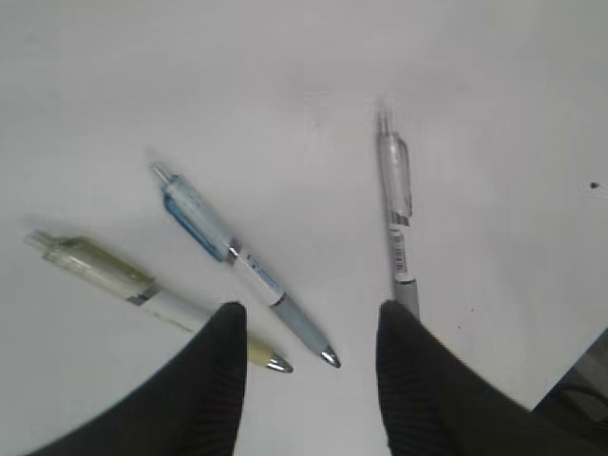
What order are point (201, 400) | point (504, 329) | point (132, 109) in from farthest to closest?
point (504, 329) > point (132, 109) > point (201, 400)

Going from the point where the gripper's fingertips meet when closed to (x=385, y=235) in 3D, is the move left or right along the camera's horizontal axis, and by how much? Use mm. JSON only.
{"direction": "right", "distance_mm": 44}

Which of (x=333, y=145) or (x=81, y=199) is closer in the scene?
(x=81, y=199)

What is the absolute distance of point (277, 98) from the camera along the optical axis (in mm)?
242

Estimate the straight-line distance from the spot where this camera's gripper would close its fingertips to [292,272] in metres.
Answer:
0.136

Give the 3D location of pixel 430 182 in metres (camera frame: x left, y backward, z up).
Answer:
(-0.072, -0.268, 0.017)

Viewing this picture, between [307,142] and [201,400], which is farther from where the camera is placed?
[307,142]

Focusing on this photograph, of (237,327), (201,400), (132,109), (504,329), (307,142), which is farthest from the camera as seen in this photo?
(504,329)

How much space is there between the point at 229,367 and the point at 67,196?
16.7cm

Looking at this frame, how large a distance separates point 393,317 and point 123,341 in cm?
18.1

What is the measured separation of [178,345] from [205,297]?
0.029 metres

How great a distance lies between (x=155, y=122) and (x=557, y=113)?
22.9 centimetres

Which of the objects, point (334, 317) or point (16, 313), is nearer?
point (16, 313)

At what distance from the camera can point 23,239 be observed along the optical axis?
0.738 feet

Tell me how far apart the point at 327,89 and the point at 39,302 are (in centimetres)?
17.9

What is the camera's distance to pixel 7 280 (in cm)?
22.6

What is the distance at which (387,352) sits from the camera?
0.108 metres

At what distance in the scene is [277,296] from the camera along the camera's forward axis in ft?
0.814

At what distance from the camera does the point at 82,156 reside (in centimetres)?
22.6

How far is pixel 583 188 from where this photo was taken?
29.2 centimetres

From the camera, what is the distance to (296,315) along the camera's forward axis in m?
0.253

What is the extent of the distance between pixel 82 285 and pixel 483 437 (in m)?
0.217

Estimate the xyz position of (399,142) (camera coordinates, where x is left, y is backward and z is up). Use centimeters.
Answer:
(-5.2, -25.7, 3.8)

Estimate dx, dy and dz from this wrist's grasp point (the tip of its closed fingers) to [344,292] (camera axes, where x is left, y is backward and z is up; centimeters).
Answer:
(-2.1, -14.5, -1.4)

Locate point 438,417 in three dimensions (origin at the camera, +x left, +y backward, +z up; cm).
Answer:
(-2.1, -7.3, -3.2)

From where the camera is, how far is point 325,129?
0.250 m

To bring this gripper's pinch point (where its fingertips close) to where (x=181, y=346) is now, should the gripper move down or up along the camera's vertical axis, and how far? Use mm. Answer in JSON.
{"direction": "down", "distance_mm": 39}
